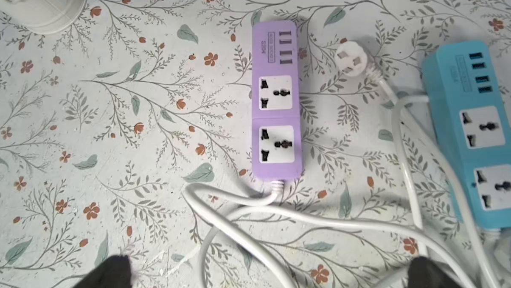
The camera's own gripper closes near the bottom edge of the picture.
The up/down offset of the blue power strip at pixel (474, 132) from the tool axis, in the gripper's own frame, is 1.8 inches down.
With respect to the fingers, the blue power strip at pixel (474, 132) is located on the right.
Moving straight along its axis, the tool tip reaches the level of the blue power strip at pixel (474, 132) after 6.4 inches.
